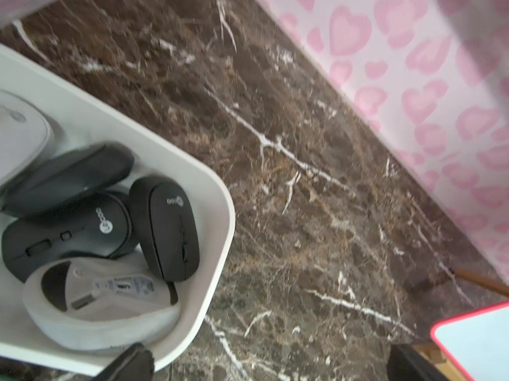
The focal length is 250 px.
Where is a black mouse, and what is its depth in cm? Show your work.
Position in the image: (162, 216)
Opposite edges: (153, 175), (177, 281)
Size in pixels = √((177 - 153)² + (281 - 175)²) = 109 px
True size ≈ 9.6 cm
Depth = focal length · true size / size in pixels = 250 · 9.6 / 109 = 22.0 cm
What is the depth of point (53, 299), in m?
0.159
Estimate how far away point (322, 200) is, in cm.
38.4
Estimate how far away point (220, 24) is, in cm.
36.7
